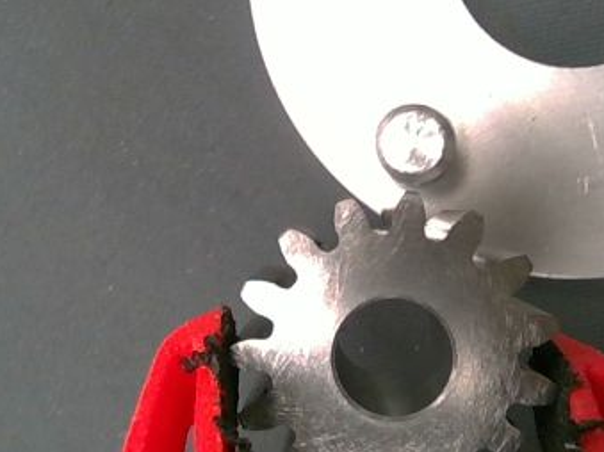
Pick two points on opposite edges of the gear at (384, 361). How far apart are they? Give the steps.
Real size ≈ 3.4 cm
Edge pixels: (265, 411), (524, 304)
Size in the image = √((524 - 265)² + (411 - 304)²) = 280 px
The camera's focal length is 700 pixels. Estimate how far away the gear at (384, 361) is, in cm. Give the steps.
Depth = focal length × real size / size in the image = 700 × 3.4 / 280 = 8.5 cm
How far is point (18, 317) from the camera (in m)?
0.159
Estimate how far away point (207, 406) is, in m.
0.076
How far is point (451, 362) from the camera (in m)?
0.083
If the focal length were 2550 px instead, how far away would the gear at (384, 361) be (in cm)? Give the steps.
Depth = focal length × real size / size in the image = 2550 × 3.4 / 280 = 31.0 cm
